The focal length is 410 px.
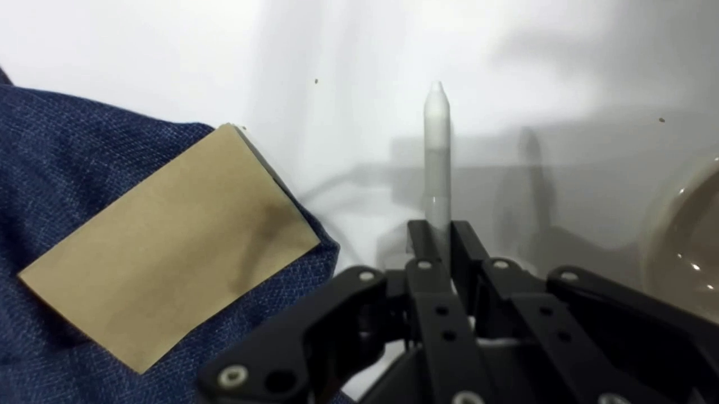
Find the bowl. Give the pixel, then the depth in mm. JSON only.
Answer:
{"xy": [685, 249], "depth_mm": 241}

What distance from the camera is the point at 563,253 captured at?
26.8cm

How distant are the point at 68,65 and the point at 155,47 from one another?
0.079 m

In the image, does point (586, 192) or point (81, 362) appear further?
point (81, 362)

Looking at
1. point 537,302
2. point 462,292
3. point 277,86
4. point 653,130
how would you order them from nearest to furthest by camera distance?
1. point 537,302
2. point 462,292
3. point 653,130
4. point 277,86

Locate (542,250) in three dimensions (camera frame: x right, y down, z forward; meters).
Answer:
(0.118, 0.031, 0.271)

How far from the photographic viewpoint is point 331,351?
4.16 inches

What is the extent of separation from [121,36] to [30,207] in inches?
5.89

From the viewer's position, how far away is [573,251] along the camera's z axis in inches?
10.47

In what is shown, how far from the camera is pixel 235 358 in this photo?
88 millimetres

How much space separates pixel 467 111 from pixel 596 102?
0.238ft

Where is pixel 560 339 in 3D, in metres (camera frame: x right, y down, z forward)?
(0.042, 0.029, 0.088)

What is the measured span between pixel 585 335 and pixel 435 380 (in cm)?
3.9

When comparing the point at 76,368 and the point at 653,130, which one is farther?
the point at 76,368

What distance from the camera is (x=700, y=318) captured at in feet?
0.335

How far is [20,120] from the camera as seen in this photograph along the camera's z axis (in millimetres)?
311

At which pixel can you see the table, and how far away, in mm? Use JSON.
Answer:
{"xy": [353, 62], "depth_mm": 264}

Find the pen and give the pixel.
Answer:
[436,146]

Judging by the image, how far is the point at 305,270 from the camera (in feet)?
1.000

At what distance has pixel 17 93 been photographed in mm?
314
